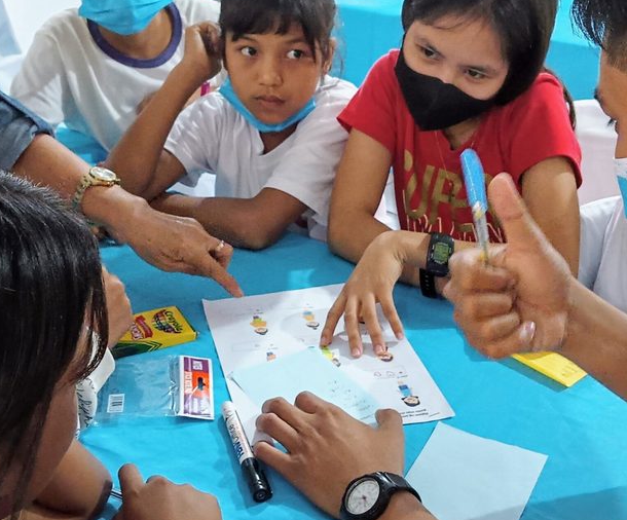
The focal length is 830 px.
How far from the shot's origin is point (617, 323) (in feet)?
3.45

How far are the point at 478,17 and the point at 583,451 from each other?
0.77 m

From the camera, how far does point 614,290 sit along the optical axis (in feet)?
4.84

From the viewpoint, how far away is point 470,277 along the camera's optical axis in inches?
39.5

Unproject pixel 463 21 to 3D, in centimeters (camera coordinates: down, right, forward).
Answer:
(-42, 26, 145)

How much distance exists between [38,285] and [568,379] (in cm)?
80

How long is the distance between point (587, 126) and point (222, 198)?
0.84 m

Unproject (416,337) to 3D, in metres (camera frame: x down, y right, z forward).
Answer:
(0.12, 0.16, 1.28)

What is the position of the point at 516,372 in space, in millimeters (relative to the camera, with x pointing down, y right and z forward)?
(156, 283, 1201)

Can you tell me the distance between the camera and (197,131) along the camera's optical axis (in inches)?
73.1

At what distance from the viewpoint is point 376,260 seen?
4.46 ft

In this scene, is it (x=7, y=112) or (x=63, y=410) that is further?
(x=7, y=112)

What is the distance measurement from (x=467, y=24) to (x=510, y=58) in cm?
10

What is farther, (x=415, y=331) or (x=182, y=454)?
(x=415, y=331)

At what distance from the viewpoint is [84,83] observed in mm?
2192

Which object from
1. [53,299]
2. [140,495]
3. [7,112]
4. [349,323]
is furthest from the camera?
[7,112]

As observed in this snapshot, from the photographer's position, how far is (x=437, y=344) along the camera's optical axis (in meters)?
1.27

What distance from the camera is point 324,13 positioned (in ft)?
5.50

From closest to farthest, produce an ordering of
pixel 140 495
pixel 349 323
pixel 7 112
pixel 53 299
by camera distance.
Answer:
pixel 53 299
pixel 140 495
pixel 349 323
pixel 7 112

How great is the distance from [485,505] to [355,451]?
155 millimetres

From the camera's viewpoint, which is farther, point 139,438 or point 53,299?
point 139,438

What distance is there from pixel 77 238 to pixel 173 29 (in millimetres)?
1689

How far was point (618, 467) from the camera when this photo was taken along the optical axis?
103cm
